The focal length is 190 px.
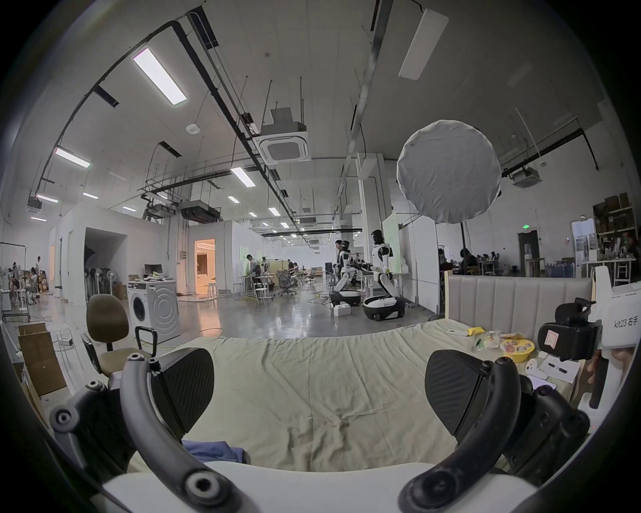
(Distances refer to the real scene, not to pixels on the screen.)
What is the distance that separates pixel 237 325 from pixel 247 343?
8.082ft

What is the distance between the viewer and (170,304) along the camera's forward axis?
209.9 centimetres

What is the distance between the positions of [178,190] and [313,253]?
6.452 metres

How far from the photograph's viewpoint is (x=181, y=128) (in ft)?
12.497

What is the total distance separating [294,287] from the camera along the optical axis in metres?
7.087

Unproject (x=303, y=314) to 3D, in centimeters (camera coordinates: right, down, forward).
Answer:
(-36.8, 123.1, 399.4)

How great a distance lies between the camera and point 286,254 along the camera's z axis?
7.927 metres

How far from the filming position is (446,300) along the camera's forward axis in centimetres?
127.6

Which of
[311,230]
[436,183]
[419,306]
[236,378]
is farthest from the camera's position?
[311,230]

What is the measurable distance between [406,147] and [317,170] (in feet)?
23.086

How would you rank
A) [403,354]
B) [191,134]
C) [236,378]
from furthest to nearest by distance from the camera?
[191,134]
[403,354]
[236,378]

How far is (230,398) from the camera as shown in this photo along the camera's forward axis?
530 mm

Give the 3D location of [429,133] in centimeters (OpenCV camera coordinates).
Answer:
(74.6, -84.8, 98.2)

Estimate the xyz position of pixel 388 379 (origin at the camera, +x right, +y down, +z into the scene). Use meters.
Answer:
(0.279, 0.506, 0.650)

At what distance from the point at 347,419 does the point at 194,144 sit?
24.443 ft

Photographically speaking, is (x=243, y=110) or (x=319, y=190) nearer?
(x=243, y=110)

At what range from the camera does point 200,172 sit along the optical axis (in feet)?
19.719

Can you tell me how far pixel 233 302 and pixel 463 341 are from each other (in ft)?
19.672

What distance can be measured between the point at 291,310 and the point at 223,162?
225.00 inches

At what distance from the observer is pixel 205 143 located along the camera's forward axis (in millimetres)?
4804

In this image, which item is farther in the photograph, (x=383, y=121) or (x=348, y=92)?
(x=383, y=121)

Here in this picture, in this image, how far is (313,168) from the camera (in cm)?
738.2

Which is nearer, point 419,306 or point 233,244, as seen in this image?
point 419,306
